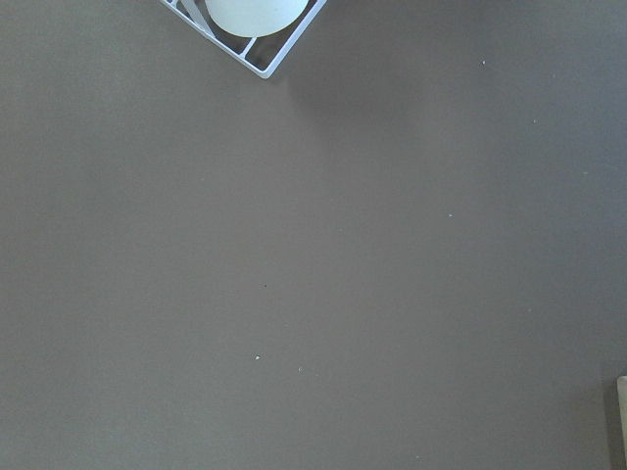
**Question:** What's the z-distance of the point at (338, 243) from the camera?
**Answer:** The point at (338, 243) sits about 39.2 centimetres away.

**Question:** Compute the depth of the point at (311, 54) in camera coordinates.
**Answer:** The depth is 40.1 centimetres.

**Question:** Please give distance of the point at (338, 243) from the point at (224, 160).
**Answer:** Estimated: 12.4 centimetres.

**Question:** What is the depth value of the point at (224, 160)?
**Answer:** The camera is 40.2 centimetres from the point at (224, 160).

